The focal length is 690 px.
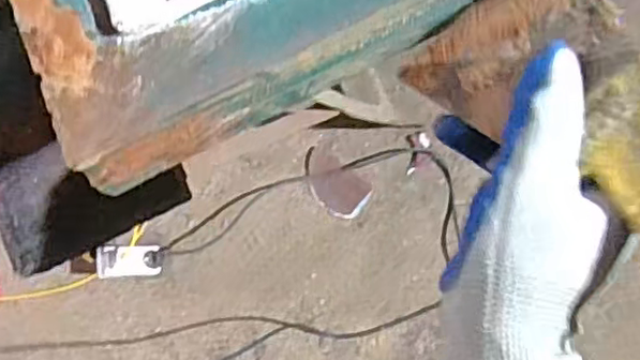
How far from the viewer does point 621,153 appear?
25.1 centimetres

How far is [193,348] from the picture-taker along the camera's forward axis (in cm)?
121.6

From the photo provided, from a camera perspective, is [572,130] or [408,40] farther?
[408,40]

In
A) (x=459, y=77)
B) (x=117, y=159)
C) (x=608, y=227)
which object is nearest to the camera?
(x=608, y=227)

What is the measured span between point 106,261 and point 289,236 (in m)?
0.309

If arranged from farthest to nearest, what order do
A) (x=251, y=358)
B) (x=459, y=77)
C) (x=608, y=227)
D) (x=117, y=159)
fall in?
(x=251, y=358) → (x=117, y=159) → (x=459, y=77) → (x=608, y=227)

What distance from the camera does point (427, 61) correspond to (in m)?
0.325

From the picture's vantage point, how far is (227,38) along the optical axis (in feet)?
1.070

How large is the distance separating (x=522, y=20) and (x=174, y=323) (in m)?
1.036

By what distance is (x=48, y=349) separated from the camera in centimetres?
126.4

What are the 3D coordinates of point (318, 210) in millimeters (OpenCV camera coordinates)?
(-2, 53, 1195)

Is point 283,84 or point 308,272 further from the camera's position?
point 308,272

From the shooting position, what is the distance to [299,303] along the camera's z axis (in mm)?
1194

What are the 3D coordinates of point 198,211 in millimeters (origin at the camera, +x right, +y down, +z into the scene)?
(-216, 56, 1233)

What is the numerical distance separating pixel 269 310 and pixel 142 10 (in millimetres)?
919

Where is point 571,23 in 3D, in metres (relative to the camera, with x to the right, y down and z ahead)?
(0.105, -0.065, 0.286)

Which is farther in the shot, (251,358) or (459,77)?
(251,358)

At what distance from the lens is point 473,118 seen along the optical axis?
0.972ft

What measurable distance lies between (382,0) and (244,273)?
936mm

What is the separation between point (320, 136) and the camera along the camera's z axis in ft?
3.873

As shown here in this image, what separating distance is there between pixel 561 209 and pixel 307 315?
0.975 metres

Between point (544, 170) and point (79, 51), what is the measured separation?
22.8 cm

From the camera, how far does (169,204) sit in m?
0.545
